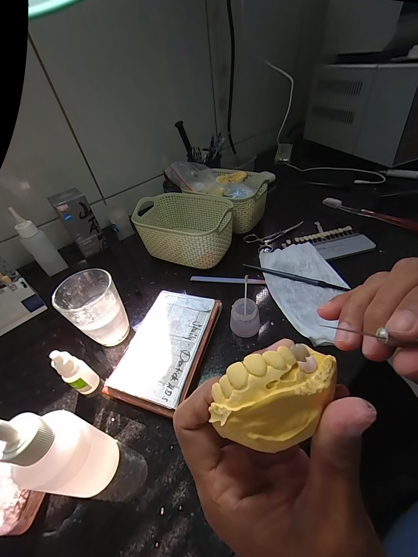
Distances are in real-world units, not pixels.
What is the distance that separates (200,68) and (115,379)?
0.780 meters

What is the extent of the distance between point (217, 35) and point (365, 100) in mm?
417

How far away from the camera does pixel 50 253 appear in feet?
1.472

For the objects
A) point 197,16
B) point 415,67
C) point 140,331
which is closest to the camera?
point 140,331

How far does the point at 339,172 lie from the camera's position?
26.50 inches

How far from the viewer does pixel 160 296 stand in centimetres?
34.4

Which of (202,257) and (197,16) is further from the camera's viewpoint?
(197,16)

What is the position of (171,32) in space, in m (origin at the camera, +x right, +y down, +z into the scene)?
(-0.099, -0.640, 0.607)

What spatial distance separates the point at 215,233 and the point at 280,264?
0.125 metres

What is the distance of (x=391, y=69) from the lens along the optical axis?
523mm

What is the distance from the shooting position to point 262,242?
448 millimetres

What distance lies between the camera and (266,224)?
0.539 meters

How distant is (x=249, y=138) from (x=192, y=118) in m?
0.301

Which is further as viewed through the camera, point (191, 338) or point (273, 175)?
point (273, 175)

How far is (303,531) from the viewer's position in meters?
0.098

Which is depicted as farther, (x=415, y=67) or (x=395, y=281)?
(x=415, y=67)

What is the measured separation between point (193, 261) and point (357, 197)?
46.7 centimetres

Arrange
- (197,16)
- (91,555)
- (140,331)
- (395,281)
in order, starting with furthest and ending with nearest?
1. (197,16)
2. (140,331)
3. (91,555)
4. (395,281)

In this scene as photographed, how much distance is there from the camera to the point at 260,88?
0.646 meters

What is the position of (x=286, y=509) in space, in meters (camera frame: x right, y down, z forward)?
(0.035, 0.103, 0.104)

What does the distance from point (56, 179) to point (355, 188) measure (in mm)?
737

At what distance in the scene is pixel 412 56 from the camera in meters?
0.501

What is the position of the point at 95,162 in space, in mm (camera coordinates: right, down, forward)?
(-318, -323, 651)
